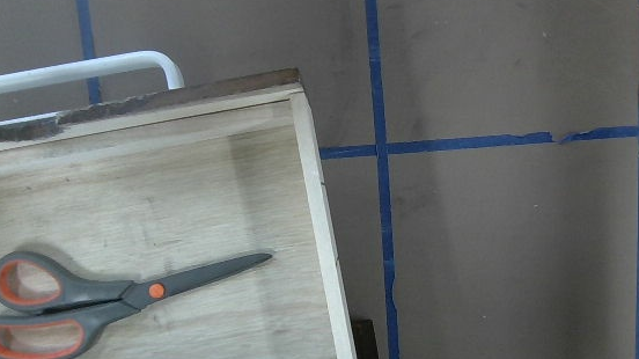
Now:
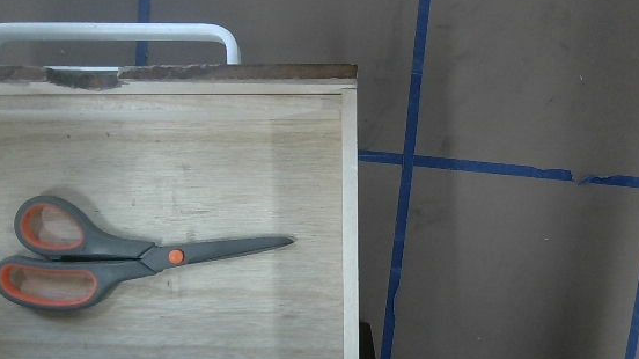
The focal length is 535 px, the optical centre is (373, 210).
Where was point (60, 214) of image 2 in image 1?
[35, 268]
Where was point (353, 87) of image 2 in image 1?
[299, 91]
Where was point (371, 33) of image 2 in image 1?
[321, 27]
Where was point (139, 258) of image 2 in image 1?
[121, 299]
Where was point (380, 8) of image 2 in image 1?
[326, 0]
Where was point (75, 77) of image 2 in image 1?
[18, 129]
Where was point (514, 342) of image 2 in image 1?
[521, 314]
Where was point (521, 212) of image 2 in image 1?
[506, 182]
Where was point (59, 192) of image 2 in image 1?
[30, 246]
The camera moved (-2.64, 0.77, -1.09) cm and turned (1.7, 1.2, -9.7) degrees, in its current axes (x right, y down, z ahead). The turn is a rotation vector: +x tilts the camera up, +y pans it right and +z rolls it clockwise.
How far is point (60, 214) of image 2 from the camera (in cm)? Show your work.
In image 1: (35, 268)
Lens distortion: small
With the camera's turn undone = (35, 268) rotated by (-1.7, -1.2, 9.7) degrees = (12, 225)
Disparity in x = 12 - 60 = -48 px
Pixels from centre = 12 - 373 = -361 px
Depth = (focal length * move right - pixels from centre * move ahead) / disparity = (535 * (-2.64) - (-361) * (-1.09)) / (-48) = (-1412.4 - 393.49) / (-48) = -1805.89 / (-48) = 37.6 cm
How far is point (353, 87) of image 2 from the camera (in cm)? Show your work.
In image 1: (299, 91)
Lens distortion: small
With the camera's turn undone = (299, 91) rotated by (-1.7, -1.2, 9.7) degrees = (308, 96)
Disparity in x = 308 - 353 = -45 px
Pixels from centre = 308 - 373 = -65 px
Depth = (focal length * move right - pixels from centre * move ahead) / disparity = (535 * (-2.64) - (-65) * (-1.09)) / (-45) = (-1412.4 - 70.85) / (-45) = -1483.25 / (-45) = 33.0 cm
